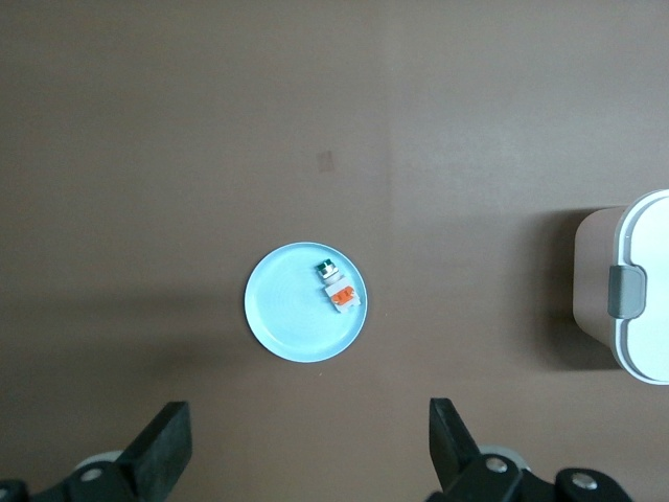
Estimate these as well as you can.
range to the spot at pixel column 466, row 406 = 65 centimeters.
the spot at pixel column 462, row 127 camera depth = 61 centimeters.
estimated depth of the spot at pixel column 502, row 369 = 64 centimeters.
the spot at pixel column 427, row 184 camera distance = 61 centimeters.
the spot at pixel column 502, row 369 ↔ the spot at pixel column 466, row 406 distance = 8 centimeters.
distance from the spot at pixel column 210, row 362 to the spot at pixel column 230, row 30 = 50 centimeters.
